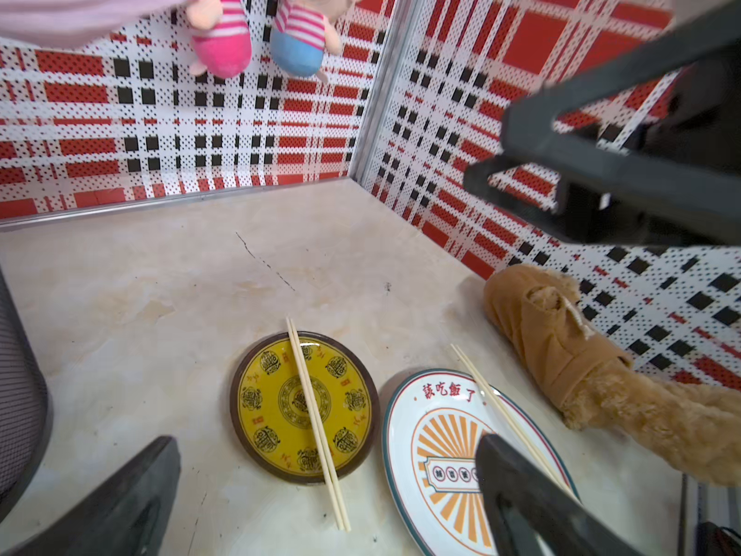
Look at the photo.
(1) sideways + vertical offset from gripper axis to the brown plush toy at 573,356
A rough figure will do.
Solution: 292 millimetres to the right; 158 millimetres down
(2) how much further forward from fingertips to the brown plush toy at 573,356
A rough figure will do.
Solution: 225 millimetres
